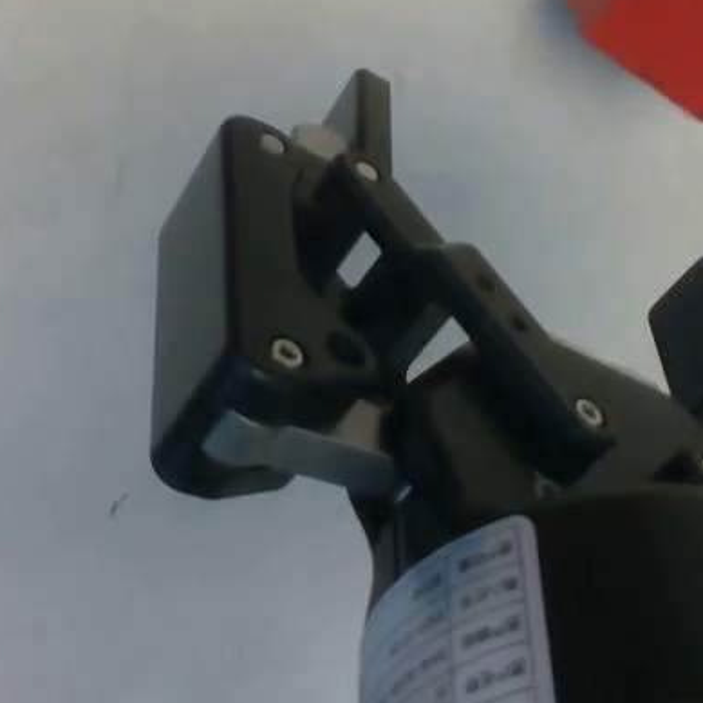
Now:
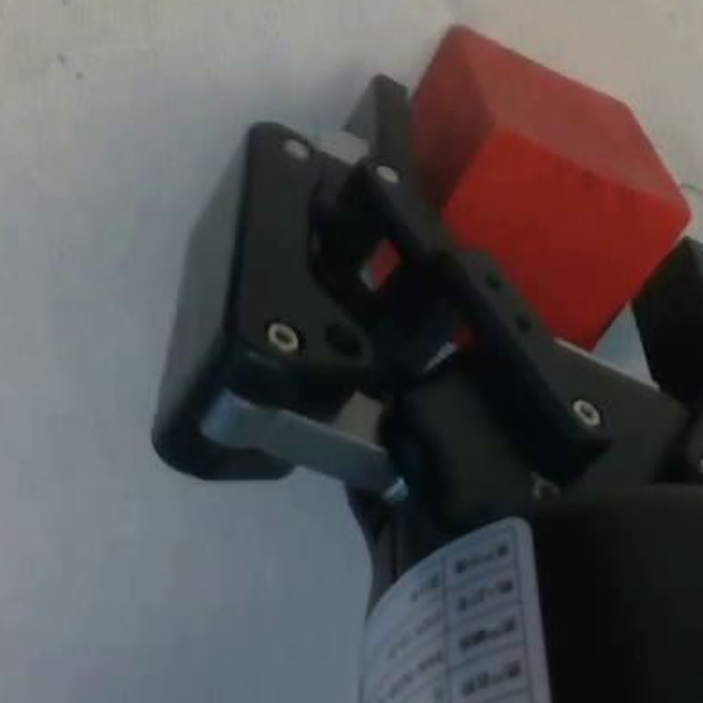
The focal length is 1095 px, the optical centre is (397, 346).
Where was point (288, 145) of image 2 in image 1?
moved
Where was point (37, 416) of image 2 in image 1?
[249, 108]
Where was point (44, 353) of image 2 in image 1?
[271, 50]
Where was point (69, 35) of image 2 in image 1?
out of view
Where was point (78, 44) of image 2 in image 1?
out of view
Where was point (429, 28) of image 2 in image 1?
out of view
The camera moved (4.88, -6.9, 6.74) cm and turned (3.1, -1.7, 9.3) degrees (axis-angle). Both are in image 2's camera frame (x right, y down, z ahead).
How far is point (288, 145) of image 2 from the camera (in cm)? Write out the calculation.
Match in image 1: it moved, so can't triangulate
Estimated depth ≈ 18.8 cm
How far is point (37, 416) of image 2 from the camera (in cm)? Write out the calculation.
Match in image 1: (249, 108)
Lens distortion: small
Corrected for the turn = (249, 108) rotated by (-3.1, 1.7, -9.3) degrees = (252, 194)
Disparity in y = 194 − 416 = -222 px
Pixels from centre = 194 − 346 = -152 px
Depth = (focal length × move down − pixels from centre × move ahead) ÷ disparity = (1095 × (-6.9) − (-152) × 6.74) ÷ (-222) = (-7555.5 − (-1024.48)) ÷ (-222) = -6531.02 ÷ (-222) = 29.4 cm
